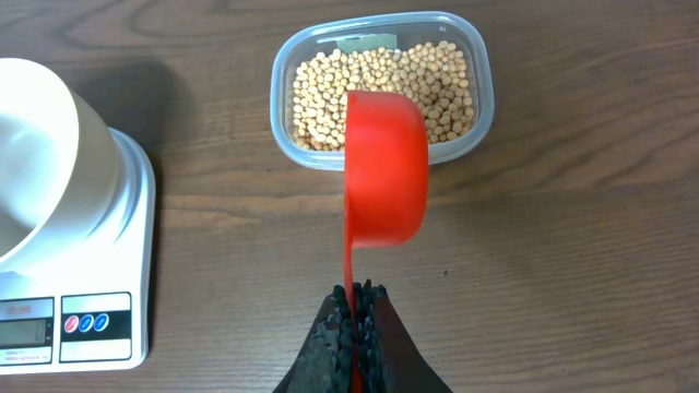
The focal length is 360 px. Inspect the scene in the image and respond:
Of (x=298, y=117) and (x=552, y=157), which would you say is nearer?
(x=298, y=117)

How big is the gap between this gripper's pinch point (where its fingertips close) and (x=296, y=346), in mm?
215

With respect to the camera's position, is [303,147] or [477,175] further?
[477,175]

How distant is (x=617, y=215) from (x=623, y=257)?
0.03 meters

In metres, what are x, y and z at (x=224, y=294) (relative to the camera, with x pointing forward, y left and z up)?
(0.306, 0.105, -0.086)

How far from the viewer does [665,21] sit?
12.43 inches

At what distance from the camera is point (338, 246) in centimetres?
30.3

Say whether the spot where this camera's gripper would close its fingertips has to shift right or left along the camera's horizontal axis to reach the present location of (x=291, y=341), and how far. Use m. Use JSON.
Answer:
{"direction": "left", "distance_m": 0.045}

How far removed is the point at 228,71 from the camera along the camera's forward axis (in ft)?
1.19

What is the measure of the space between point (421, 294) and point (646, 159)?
0.703 ft

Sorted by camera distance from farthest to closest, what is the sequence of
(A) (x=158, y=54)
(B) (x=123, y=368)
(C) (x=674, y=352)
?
(A) (x=158, y=54) > (B) (x=123, y=368) > (C) (x=674, y=352)

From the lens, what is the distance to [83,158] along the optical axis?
24.5 centimetres

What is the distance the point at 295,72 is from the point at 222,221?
14.7 cm

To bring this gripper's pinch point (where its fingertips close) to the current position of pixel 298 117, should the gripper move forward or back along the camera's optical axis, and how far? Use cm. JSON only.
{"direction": "forward", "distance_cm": 18.0}

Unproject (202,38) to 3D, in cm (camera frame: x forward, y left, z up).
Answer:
(37.9, 15.5, 16.8)

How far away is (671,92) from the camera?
0.979 ft

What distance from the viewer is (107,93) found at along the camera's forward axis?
378mm

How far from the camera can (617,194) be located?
0.927 ft

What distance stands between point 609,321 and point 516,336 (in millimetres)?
69

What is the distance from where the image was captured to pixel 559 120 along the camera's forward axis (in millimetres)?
305

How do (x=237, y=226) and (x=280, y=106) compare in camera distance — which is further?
(x=237, y=226)

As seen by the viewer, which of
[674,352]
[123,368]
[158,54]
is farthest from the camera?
[158,54]

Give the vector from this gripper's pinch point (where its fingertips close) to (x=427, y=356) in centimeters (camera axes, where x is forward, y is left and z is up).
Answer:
(17.7, -6.3, -9.0)

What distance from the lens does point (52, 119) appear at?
1.020ft

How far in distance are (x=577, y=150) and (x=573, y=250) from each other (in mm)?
85

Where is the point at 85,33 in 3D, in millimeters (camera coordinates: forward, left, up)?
(405, 300, 186)

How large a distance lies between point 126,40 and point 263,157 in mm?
226
